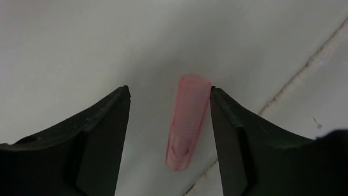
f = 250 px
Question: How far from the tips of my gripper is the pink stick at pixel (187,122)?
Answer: Around 62 mm, I'd say.

